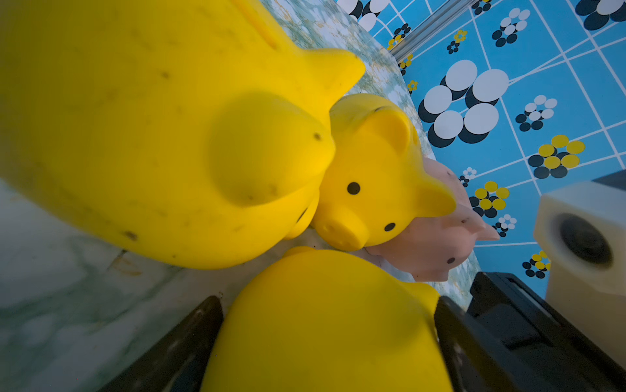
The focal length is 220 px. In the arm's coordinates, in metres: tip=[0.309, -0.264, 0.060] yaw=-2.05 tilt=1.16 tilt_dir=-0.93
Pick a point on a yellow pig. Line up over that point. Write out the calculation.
Yellow pig: pixel (166, 139)
Spot straight below the gripper: (323, 309)
Error right in the picture ≈ -0.073 m
Error up in the picture ≈ 0.033 m
Picture right, in the arm's axes = (cos(yaw), sin(yaw)) = (cos(-2.05), sin(-2.05)) = (-0.461, -0.887)
Picture up, in the arm's axes = (-sin(yaw), cos(yaw)) = (0.887, -0.461)
Move = error right × picture right + error up × picture up = -0.073 × (-0.461, -0.887) + 0.033 × (0.887, -0.461) = (0.063, 0.050) m
Goal = tip + move = (0.309, -0.264) + (0.063, 0.050) = (0.372, -0.214) m
Distance to move = √(0.063² + 0.050²) = 0.080 m
Lined up to begin with (within 0.02 m)? 0.080 ≥ 0.02, so no
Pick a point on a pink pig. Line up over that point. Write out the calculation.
Pink pig: pixel (433, 245)
Spot straight below the gripper: (323, 309)
Error right in the picture ≈ 0.126 m
Error up in the picture ≈ 0.046 m
Picture right, in the arm's axes = (cos(yaw), sin(yaw)) = (cos(-2.05), sin(-2.05)) = (-0.461, -0.887)
Picture up, in the arm's axes = (-sin(yaw), cos(yaw)) = (0.887, -0.461)
Move = error right × picture right + error up × picture up = 0.126 × (-0.461, -0.887) + 0.046 × (0.887, -0.461) = (-0.017, -0.133) m
Goal = tip + move = (0.309, -0.264) + (-0.017, -0.133) = (0.292, -0.397) m
Distance to move = √((-0.017)² + (-0.133)²) = 0.134 m
Lined up to begin with (within 0.02 m)? 0.134 ≥ 0.02, so no
